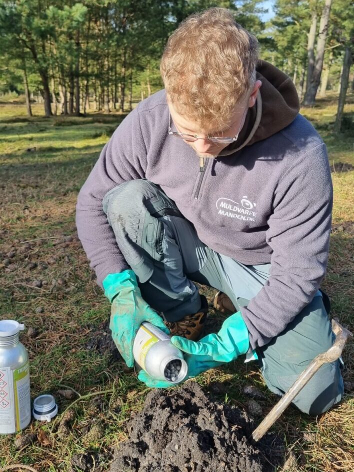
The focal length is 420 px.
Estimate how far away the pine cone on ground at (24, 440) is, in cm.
172.8
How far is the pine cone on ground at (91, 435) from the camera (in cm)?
177.9
